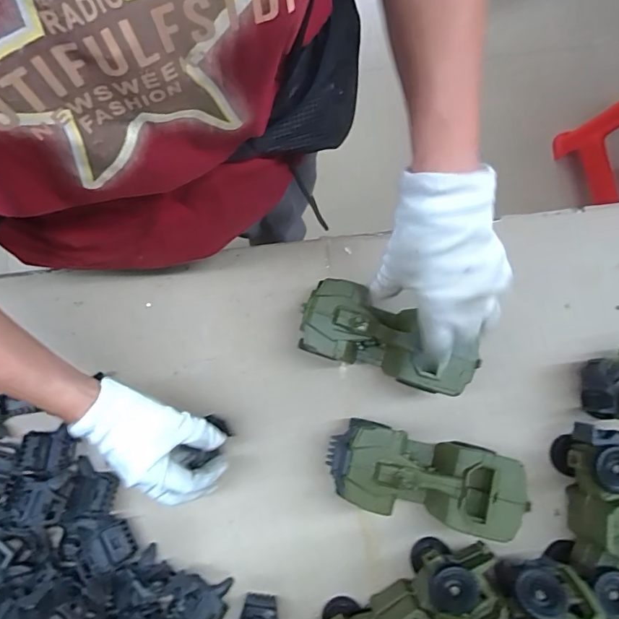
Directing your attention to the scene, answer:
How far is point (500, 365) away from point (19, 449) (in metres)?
0.54

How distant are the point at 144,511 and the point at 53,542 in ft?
0.31

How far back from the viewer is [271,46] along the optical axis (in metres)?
0.21

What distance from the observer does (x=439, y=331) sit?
0.36 metres

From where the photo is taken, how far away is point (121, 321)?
491 mm

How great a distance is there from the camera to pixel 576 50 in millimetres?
1510

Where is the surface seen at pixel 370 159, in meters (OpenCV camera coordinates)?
(0.080, -0.199, 0.582)

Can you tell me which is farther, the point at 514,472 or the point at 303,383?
the point at 303,383

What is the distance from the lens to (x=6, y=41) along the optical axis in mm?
153

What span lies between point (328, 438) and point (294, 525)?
0.325 feet

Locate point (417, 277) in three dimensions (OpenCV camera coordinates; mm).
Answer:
(83, -24, 338)

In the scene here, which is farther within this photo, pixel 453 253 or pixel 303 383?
pixel 303 383

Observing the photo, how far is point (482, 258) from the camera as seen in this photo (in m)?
0.33

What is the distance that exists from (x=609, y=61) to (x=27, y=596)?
6.461ft

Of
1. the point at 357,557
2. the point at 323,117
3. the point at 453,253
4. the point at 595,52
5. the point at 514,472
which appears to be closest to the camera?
the point at 453,253

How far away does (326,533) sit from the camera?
0.46 metres

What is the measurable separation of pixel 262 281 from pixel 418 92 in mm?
267

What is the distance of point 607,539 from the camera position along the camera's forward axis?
1.368ft

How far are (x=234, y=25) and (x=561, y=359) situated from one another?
1.571 feet

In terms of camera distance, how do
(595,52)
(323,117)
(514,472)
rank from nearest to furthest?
(323,117) < (514,472) < (595,52)

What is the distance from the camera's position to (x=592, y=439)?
17.36 inches

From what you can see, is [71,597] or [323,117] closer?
[323,117]

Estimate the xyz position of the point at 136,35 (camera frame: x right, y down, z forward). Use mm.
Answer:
(-69, -110, 174)
